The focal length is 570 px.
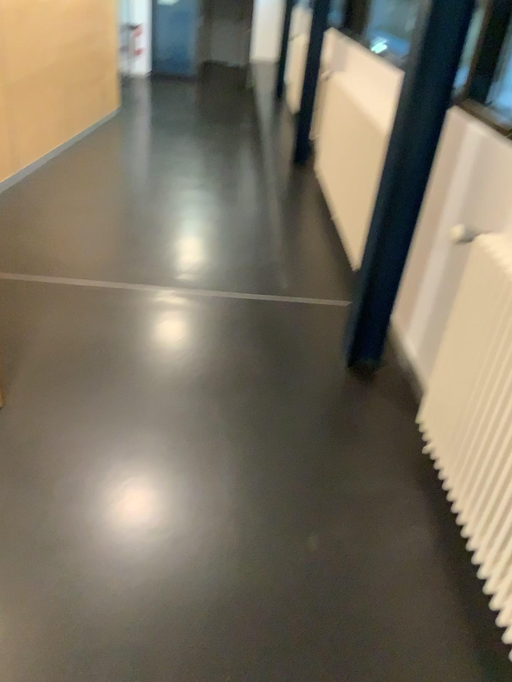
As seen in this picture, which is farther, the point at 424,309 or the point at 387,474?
the point at 424,309

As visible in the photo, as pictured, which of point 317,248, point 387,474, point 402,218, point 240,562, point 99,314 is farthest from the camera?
point 317,248

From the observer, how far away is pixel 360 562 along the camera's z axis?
5.55 ft

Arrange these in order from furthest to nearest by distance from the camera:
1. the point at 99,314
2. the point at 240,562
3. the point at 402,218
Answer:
the point at 99,314 > the point at 402,218 > the point at 240,562

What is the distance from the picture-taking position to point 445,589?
1.64m

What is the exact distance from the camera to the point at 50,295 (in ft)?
9.39

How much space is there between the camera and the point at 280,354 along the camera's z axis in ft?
8.57

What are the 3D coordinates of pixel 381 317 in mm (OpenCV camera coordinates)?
(557, -73, 2496)

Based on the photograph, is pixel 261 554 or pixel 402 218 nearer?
pixel 261 554

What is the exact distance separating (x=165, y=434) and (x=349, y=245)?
5.16ft

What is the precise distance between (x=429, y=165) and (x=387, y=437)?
1.09 metres

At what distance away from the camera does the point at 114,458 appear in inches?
76.7

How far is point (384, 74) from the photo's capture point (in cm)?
318

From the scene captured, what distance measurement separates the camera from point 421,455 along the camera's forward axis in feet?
6.81

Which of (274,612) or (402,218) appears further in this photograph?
(402,218)

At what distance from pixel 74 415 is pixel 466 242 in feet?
4.98

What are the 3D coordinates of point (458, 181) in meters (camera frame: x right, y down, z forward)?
(0.74, -0.55, 2.05)

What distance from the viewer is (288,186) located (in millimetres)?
4801

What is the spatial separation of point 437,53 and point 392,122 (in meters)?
0.26

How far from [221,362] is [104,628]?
126 cm

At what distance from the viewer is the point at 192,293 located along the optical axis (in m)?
3.03

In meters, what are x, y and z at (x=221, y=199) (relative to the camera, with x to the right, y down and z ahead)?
(-0.27, -1.09, 4.59)

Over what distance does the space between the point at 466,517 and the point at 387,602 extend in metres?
0.33
